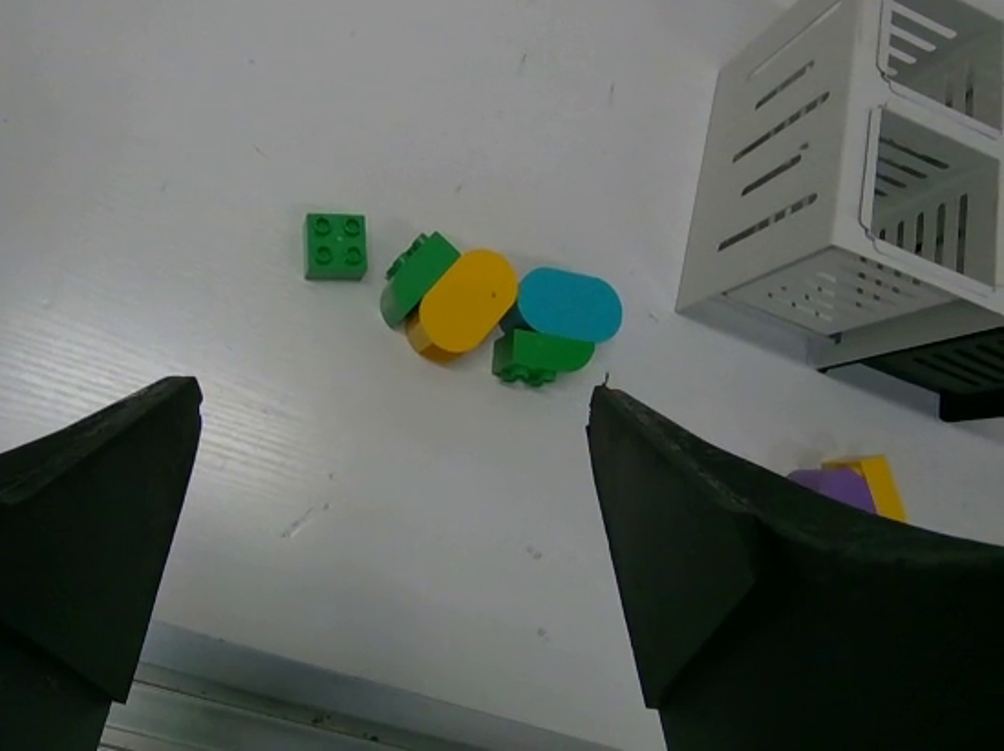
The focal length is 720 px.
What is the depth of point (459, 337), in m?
0.374
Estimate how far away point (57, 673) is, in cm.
9.3
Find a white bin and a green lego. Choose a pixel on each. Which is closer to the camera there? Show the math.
White bin: pixel (847, 216), depth ≈ 33.2 cm
Green lego: pixel (335, 238), depth ≈ 38.2 cm
Depths: 33.2 < 38.2
Closer: white bin
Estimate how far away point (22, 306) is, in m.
0.352
